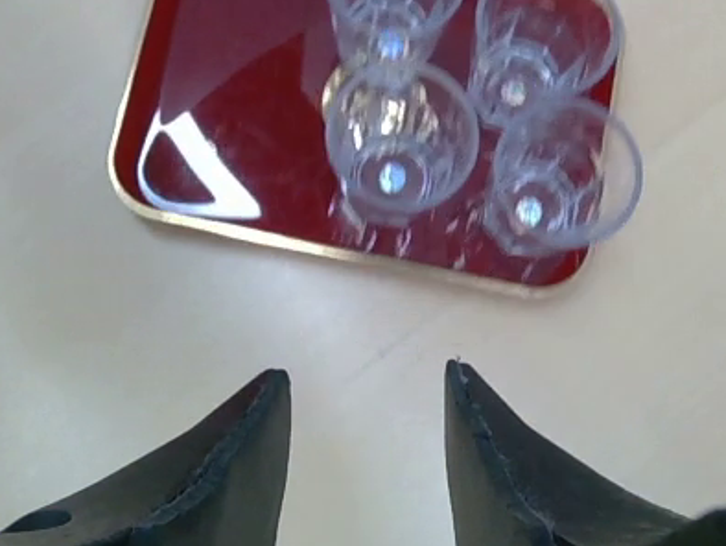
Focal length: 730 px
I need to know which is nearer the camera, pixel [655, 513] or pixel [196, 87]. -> pixel [655, 513]
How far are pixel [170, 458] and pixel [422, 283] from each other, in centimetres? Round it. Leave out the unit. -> 27
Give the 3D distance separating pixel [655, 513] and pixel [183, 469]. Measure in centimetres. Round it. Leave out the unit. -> 6
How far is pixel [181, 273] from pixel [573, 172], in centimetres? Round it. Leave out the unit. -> 20
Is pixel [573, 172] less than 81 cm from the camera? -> Yes
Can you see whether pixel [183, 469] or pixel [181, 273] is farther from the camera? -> pixel [181, 273]
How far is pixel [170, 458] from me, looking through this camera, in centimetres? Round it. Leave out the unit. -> 10
